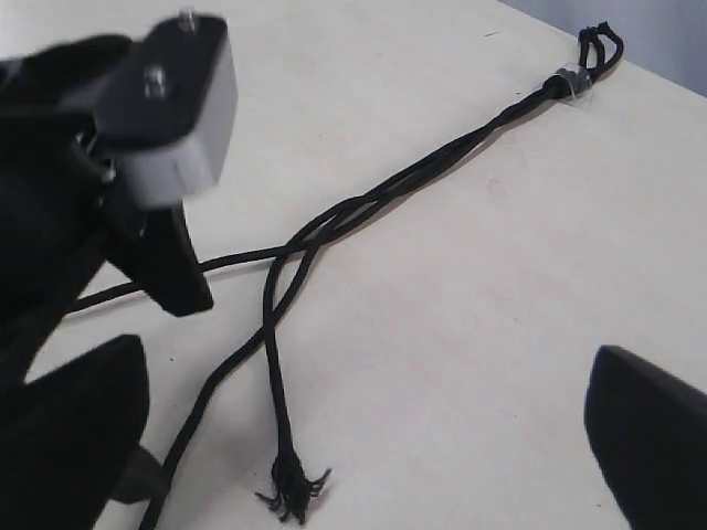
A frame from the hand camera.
Q: Measure how much further back the spot at x=443, y=274 is relative to the spot at x=517, y=504.
A: 0.098 m, approximately.
Q: Measure how much further back the spot at x=278, y=145 is relative to the spot at x=467, y=364.
A: 0.124 m, approximately.
Q: Measure how much further back the spot at x=419, y=117 is relative to the spot at x=180, y=466.
A: 0.219 m, approximately.
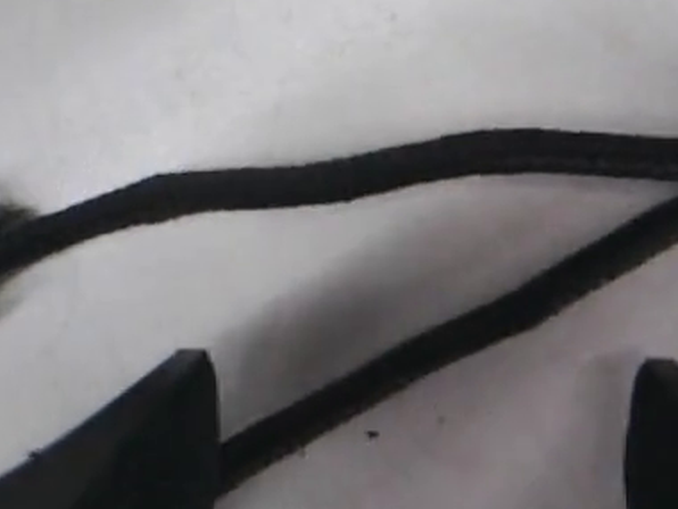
Q: Measure how much further back the spot at x=68, y=199 is relative to the spot at x=157, y=399.
A: 0.041 m, approximately.
